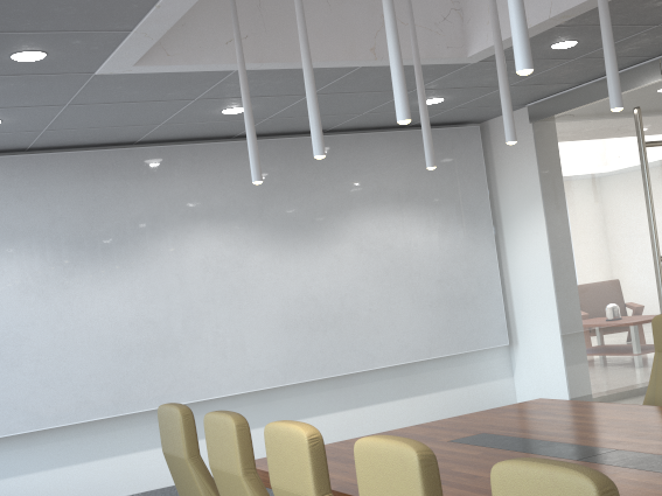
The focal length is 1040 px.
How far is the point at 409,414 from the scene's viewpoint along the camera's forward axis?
36.4ft

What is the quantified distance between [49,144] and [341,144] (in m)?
2.96

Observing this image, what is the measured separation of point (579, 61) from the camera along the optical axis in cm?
880

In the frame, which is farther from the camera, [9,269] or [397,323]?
[397,323]

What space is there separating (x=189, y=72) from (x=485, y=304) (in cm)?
519

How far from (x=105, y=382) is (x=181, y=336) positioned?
0.83 meters

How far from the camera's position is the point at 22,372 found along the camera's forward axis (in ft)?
30.5

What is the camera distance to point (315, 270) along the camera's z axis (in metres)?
10.6

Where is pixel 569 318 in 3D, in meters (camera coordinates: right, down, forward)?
(2.47, 0.73, 10.62)

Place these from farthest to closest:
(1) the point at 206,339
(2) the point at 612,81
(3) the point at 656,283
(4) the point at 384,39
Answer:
1. (1) the point at 206,339
2. (3) the point at 656,283
3. (4) the point at 384,39
4. (2) the point at 612,81

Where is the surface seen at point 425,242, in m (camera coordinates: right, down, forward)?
(1.02, -0.06, 11.13)

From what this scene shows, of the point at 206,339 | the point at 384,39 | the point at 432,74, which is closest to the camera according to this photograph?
the point at 384,39

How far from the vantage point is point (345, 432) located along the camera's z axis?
35.3 ft

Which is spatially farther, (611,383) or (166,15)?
(611,383)

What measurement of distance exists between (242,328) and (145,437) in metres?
1.39

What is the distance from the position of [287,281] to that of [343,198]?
3.53 feet

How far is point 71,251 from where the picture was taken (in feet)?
31.4

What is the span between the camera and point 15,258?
935 cm

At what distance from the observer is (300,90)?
8.49 meters

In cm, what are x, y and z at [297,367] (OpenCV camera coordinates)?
(-34, 120, 1037)

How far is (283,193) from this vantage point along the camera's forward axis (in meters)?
10.5

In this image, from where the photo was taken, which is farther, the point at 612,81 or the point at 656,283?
the point at 656,283

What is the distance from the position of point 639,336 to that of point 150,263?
184 inches
